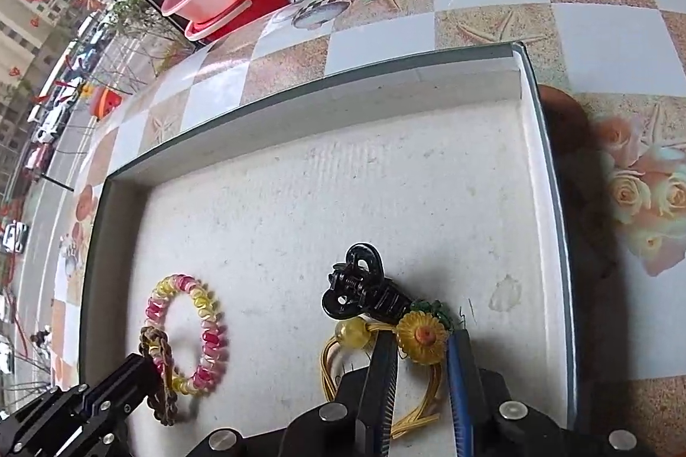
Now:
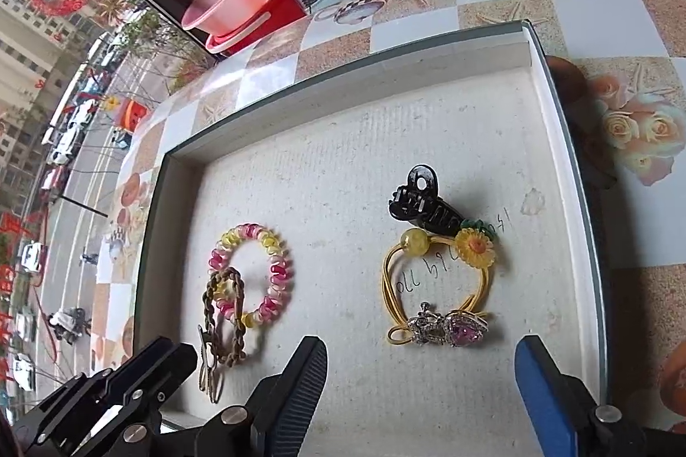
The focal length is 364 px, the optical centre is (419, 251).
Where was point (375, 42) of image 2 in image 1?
[333, 54]
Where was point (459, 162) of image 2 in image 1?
[418, 230]
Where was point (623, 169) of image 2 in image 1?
[625, 252]
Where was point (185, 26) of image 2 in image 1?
[165, 12]
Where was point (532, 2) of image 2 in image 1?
[528, 12]
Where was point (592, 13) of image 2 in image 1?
[603, 32]
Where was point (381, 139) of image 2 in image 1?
[326, 186]
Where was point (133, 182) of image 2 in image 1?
[87, 195]
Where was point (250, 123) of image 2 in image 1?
[187, 151]
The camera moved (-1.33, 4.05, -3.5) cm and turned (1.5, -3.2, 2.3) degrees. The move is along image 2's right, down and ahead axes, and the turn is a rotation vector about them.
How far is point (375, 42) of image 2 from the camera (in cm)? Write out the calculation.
Match in image 1: (333, 54)
Lens distortion: too large to triangulate
Depth ≈ 22.9 cm
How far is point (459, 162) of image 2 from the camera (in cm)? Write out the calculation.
Match in image 1: (418, 230)
Lens distortion: small
Corrected for the turn = (418, 230) rotated by (-1.5, 3.2, -2.3) degrees = (438, 239)
Shift in y = 239 - 162 = 77 px
Pixels from centre = 239 - 251 = -12 px
Depth = (focal length · move down - pixels from centre · move ahead) / shift = (364 · 4.05 - (-12) · (-3.5)) / 77 = (1474.2 - 42) / 77 = 1432.2 / 77 = 18.6 cm
